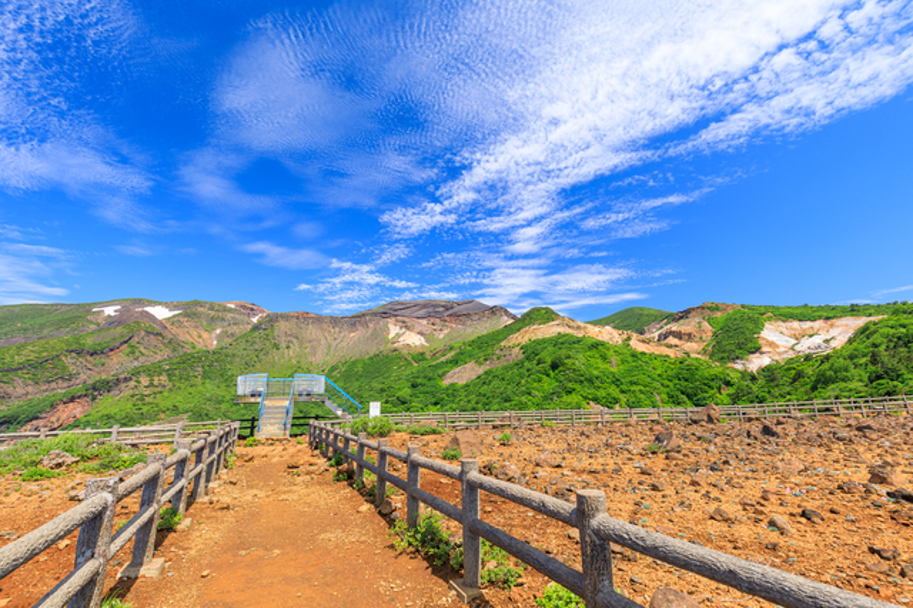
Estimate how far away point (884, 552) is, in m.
5.031
